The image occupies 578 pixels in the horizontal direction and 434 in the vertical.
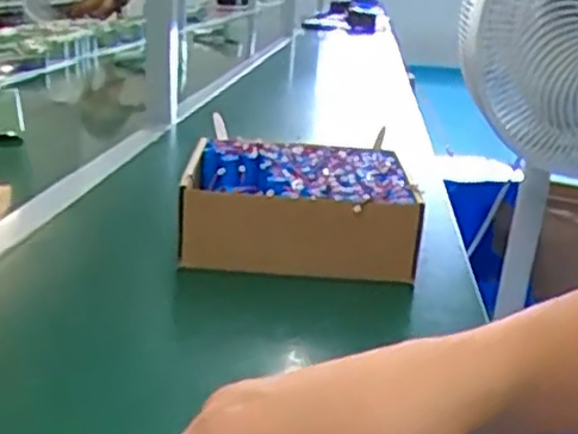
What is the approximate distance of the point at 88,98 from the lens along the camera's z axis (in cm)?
266.9

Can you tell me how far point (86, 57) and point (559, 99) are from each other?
1.775 metres

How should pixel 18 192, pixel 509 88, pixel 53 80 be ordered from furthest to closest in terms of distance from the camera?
pixel 53 80
pixel 18 192
pixel 509 88

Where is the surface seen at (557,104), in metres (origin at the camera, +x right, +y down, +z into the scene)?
(0.306, -0.129, 0.899)

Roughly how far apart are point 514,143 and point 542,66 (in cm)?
9.2

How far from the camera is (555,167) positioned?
93.7 centimetres

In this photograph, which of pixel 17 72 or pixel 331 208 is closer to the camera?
pixel 331 208

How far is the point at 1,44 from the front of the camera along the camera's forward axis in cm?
219.3

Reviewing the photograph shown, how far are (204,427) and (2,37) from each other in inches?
90.09

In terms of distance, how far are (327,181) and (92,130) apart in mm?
2354

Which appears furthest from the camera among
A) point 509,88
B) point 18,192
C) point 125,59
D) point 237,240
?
point 125,59

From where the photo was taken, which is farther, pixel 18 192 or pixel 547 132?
pixel 18 192

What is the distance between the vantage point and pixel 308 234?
2.083ft

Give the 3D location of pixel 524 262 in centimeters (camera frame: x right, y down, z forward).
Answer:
(32.6, 6.3, 108.8)

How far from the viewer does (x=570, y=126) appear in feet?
2.990

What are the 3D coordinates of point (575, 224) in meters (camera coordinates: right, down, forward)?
(0.877, 0.024, 2.417)

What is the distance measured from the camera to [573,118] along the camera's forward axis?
2.980ft

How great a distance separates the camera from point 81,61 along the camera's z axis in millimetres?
2347

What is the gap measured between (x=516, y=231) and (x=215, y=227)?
0.572 meters

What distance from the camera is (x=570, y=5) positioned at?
0.857 metres

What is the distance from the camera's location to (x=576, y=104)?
899 millimetres

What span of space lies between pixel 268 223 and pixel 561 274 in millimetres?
1983
